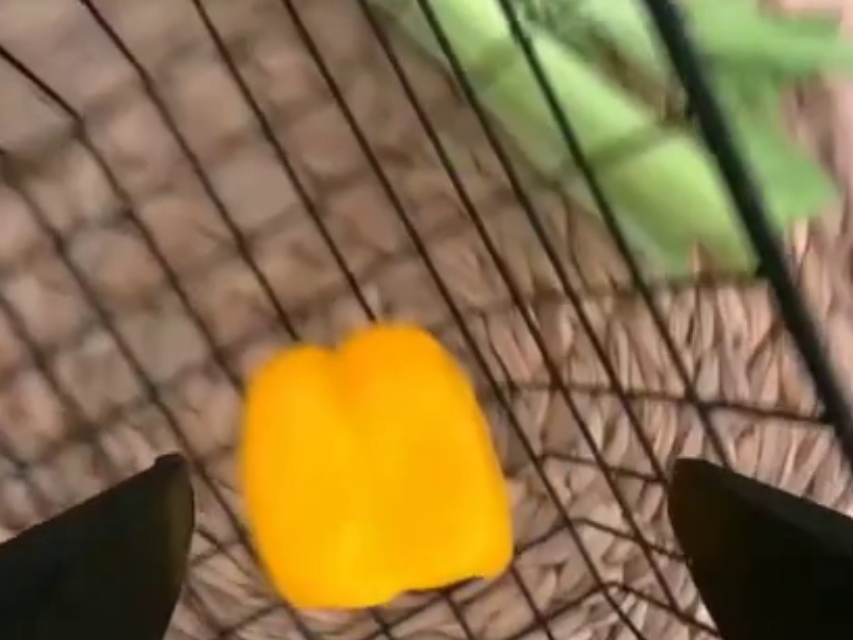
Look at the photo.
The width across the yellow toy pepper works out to 0.06 meters.
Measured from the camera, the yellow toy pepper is 0.15 meters away.
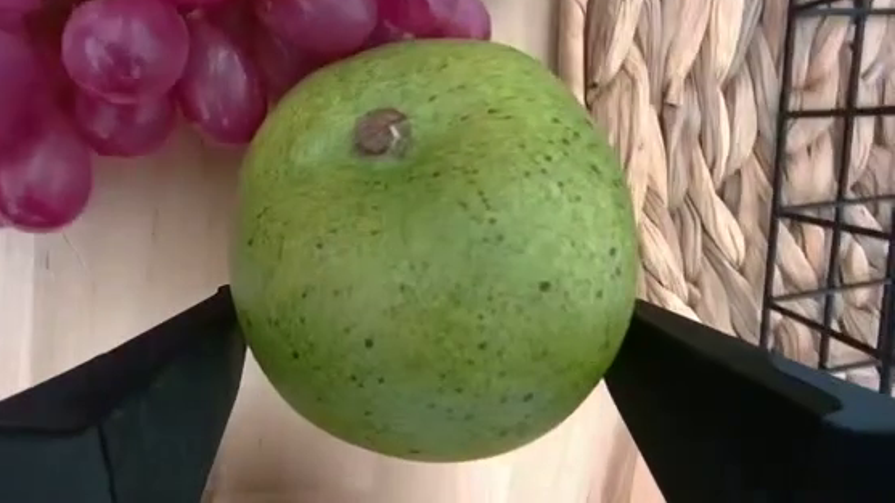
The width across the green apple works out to 0.06 meters.
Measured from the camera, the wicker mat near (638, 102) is 0.14 meters away.
